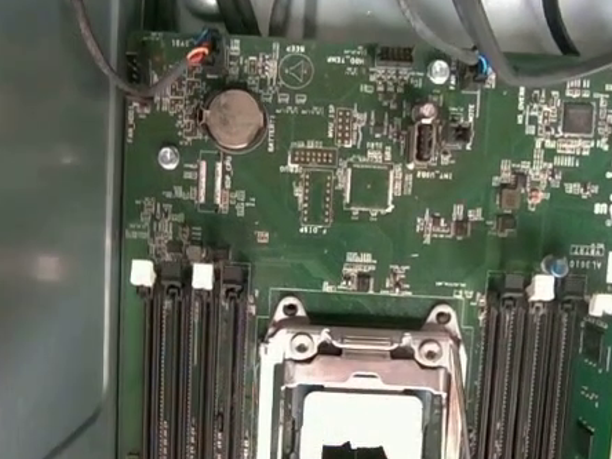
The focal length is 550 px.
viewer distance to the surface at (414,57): 19.7 centimeters.
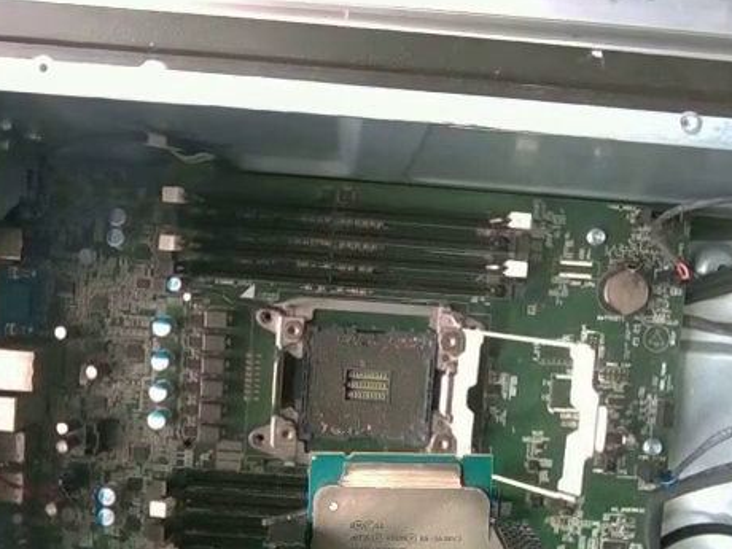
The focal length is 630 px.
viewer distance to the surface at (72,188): 28.3 centimeters.
